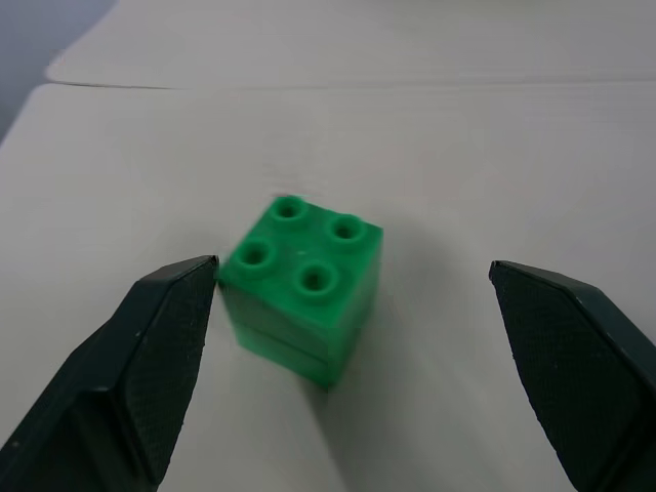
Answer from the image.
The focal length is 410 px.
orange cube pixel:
orange cube not found
green cube (x, y):
x=304, y=285
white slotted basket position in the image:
white slotted basket not visible
